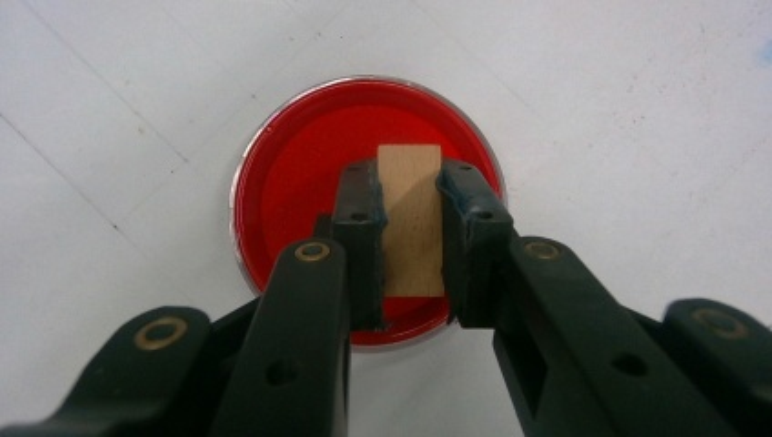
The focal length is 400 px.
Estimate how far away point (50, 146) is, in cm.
12.5
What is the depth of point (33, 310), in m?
0.121
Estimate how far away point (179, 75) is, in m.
0.128
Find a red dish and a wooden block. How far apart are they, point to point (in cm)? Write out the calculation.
Red dish: at (361, 113), depth ≈ 11.5 cm
Wooden block: at (408, 162), depth ≈ 10.0 cm
Offset across the image ≈ 2.1 cm
Depth offset = 11.5 - 10.0 = 1.5 cm
Total distance = sqrt(offset across the image^2 + depth offset^2) = sqrt(2.1^2 + 1.5^2) = 2.6 cm
